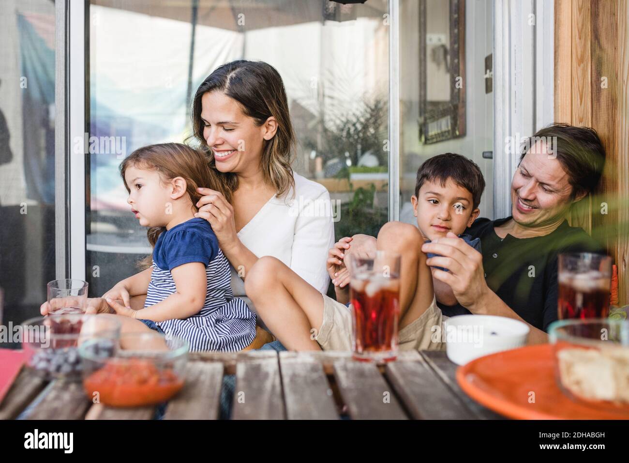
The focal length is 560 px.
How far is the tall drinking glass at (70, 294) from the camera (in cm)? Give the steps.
Endpoints: (47, 296), (87, 296)
Actual size ≈ 10.4 cm
Size in the image = 87 - 47 = 40 px
Depth = focal length × actual size / size in the image = 560 × 10.4 / 40 = 145.6 cm
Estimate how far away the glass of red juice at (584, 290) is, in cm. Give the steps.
Endpoints: (584, 252), (584, 319)
Actual size ≈ 12.5 cm
Size in the image = 319 - 252 = 67 px
Depth = focal length × actual size / size in the image = 560 × 12.5 / 67 = 104.5 cm
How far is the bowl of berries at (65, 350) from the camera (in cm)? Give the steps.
Endpoints: (22, 346), (118, 342)
Actual size ≈ 15.6 cm
Size in the image = √((118 - 22)² + (346 - 342)²) = 96 px
Depth = focal length × actual size / size in the image = 560 × 15.6 / 96 = 91.0 cm
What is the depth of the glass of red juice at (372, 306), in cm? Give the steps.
Endpoints: (378, 251), (376, 362)
Actual size ≈ 20.6 cm
Size in the image = √((378 - 376)² + (362 - 251)²) = 111 px
Depth = focal length × actual size / size in the image = 560 × 20.6 / 111 = 103.9 cm
